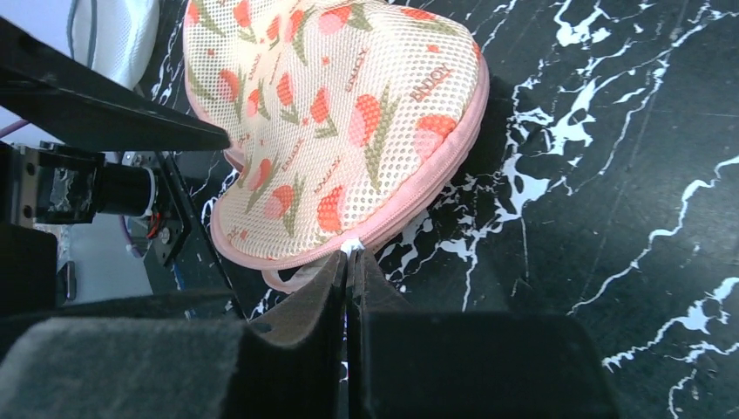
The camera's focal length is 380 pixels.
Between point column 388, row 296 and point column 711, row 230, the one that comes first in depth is point column 388, row 296.
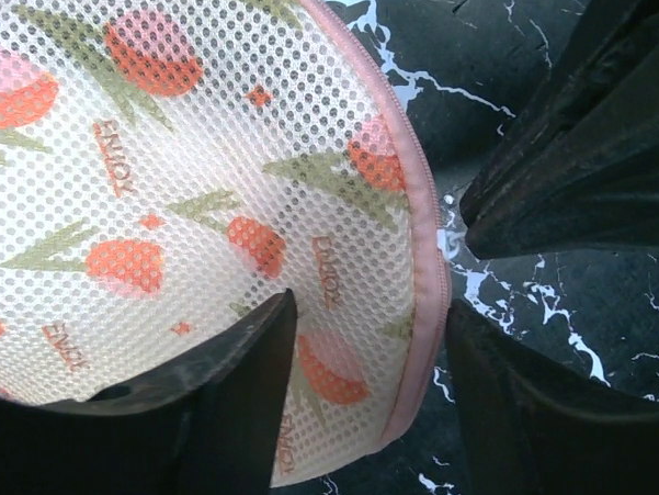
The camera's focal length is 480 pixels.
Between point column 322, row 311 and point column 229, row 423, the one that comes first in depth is point column 229, row 423.
